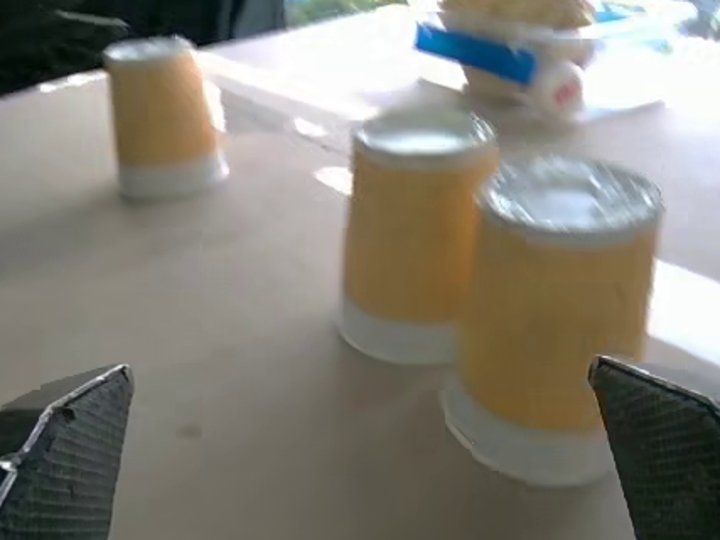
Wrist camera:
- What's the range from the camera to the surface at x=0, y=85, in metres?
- Around 0.316 m.
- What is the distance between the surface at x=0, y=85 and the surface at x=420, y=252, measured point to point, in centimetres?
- Around 22.5 cm.
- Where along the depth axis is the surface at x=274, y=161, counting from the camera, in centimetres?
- Around 46.3 cm.
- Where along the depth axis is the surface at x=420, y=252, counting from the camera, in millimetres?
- Around 251 mm.
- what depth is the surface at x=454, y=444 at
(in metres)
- Around 0.217 m.
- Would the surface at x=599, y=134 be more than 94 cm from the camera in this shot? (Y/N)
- N.
